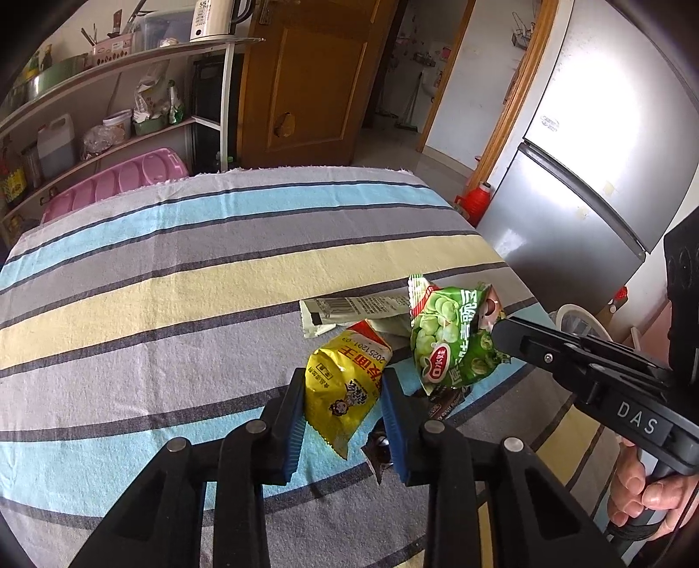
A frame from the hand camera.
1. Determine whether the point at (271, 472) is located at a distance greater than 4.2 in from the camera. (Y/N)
N
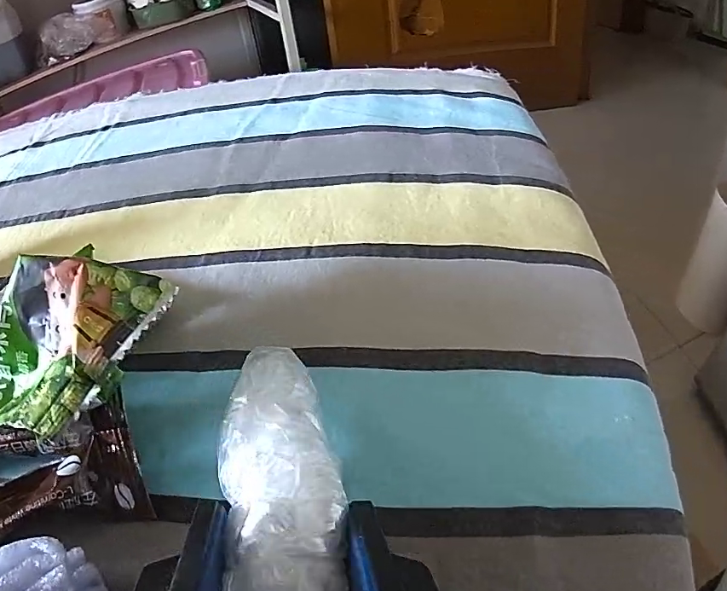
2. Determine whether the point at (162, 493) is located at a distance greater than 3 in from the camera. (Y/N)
Y
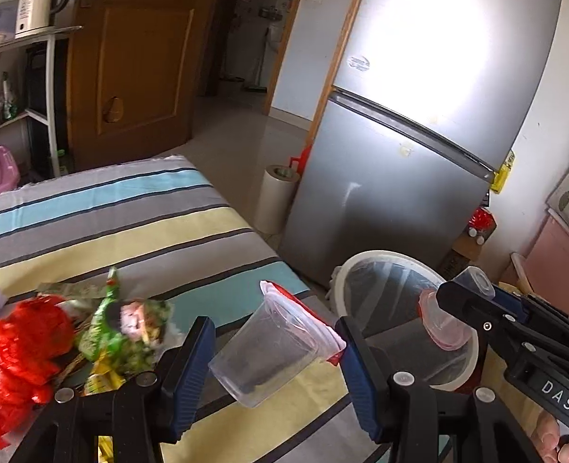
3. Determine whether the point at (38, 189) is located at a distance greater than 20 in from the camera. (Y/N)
N
